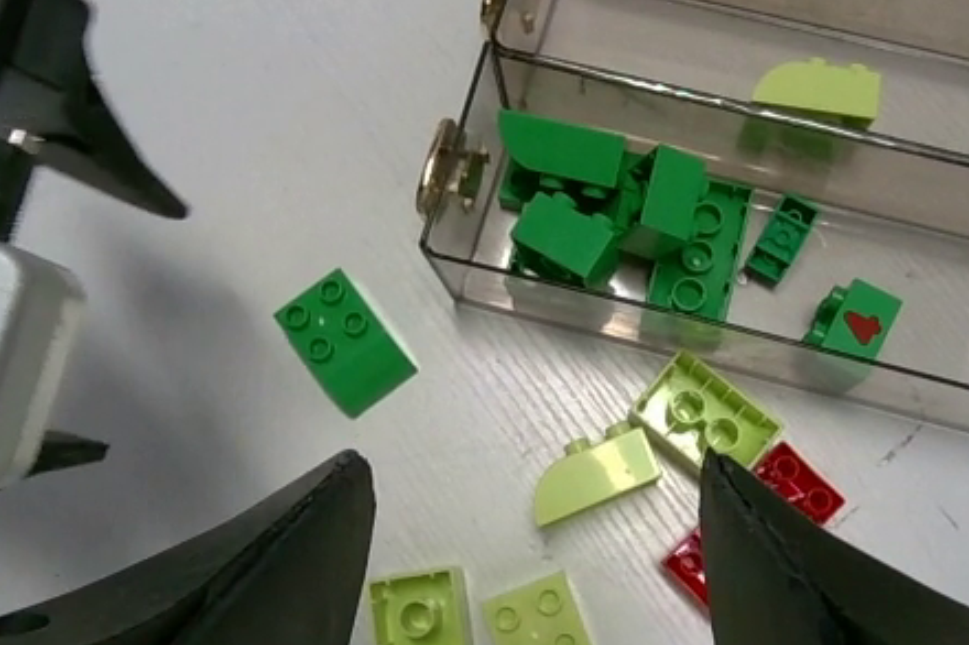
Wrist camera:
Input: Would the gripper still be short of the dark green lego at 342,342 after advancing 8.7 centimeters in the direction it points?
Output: yes
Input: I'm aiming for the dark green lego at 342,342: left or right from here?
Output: left
